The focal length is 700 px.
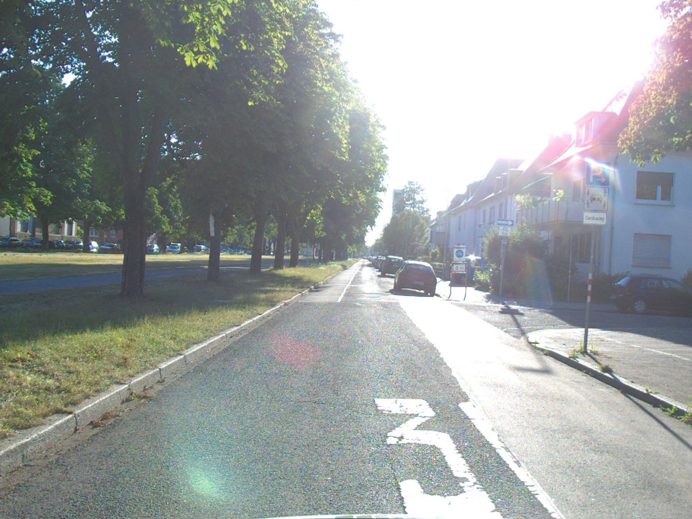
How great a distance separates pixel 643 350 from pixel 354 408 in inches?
317

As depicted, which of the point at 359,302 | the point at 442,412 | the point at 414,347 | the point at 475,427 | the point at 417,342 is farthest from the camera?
the point at 359,302

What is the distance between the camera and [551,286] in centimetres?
3172

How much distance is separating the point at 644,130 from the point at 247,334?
9035 mm

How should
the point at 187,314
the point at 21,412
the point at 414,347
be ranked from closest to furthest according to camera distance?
1. the point at 21,412
2. the point at 414,347
3. the point at 187,314

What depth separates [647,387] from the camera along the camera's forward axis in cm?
918

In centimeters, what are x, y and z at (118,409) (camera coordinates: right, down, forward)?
(-227, 143, 702)

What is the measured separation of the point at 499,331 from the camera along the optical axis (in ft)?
53.1

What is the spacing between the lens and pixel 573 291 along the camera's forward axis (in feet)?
102

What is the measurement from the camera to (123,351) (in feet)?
29.7

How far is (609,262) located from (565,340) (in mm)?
18908

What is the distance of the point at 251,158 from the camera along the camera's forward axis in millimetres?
24911

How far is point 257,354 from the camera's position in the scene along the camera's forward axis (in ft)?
36.5

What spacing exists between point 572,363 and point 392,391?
4.70 metres

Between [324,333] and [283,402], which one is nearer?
[283,402]

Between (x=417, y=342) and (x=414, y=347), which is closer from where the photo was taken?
(x=414, y=347)

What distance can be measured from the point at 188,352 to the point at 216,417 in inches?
140

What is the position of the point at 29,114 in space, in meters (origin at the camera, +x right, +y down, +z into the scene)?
(-6.49, -2.84, 14.36)

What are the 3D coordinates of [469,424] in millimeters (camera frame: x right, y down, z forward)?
(1208, 1543, 6835)

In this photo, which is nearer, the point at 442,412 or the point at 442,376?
the point at 442,412

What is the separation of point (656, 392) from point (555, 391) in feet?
4.15

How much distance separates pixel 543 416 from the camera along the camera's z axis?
7452mm

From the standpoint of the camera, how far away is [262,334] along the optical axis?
13.9 meters
